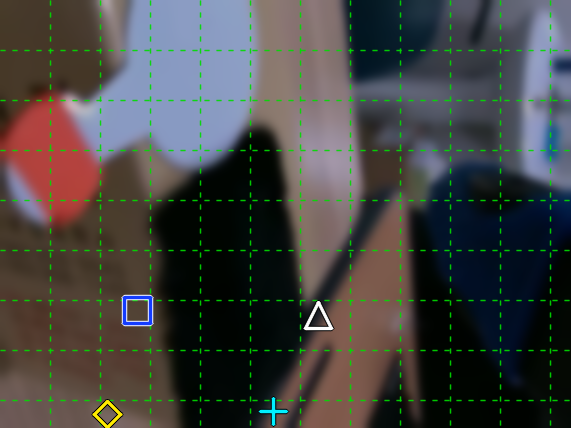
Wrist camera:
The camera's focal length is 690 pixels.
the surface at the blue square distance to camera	22.0 cm
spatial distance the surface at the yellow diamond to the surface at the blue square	16.4 cm
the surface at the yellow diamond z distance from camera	35.8 cm
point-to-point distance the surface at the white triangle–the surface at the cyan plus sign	10.3 cm
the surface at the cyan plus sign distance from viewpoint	55.4 cm
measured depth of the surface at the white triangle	62.2 cm
